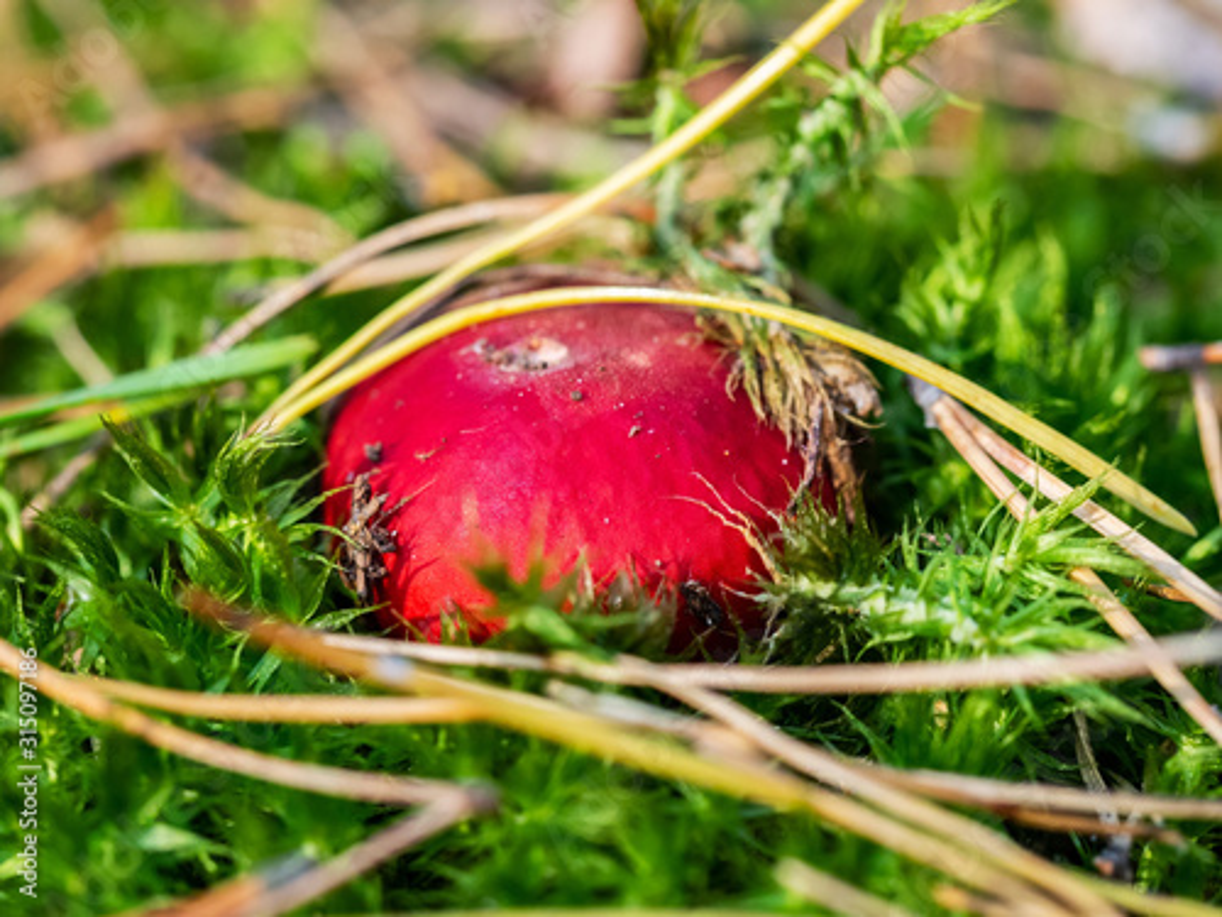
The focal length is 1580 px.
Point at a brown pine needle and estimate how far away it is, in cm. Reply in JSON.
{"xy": [380, 248], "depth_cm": 11.1}
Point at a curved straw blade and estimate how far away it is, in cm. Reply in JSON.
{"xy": [746, 309], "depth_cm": 9.0}
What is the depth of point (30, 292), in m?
0.133
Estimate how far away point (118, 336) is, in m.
0.124
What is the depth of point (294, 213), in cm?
13.9
